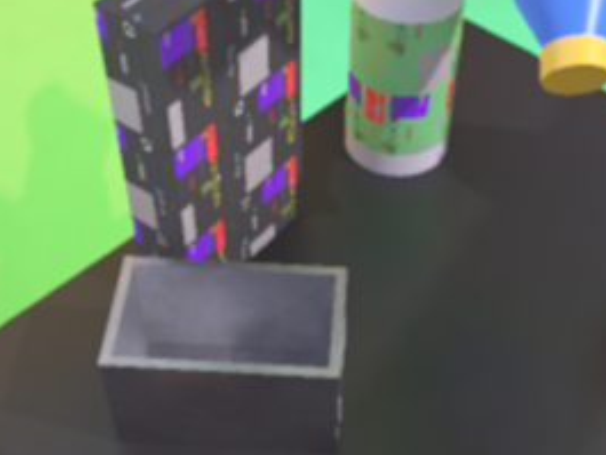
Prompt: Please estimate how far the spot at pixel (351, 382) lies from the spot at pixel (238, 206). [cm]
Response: 10.6

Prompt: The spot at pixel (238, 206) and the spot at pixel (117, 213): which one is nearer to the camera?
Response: spot at pixel (238, 206)

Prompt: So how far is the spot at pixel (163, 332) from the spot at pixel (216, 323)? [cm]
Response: 2.8

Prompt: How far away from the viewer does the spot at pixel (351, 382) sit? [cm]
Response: 50.8

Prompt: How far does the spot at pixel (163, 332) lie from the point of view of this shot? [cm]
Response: 51.8

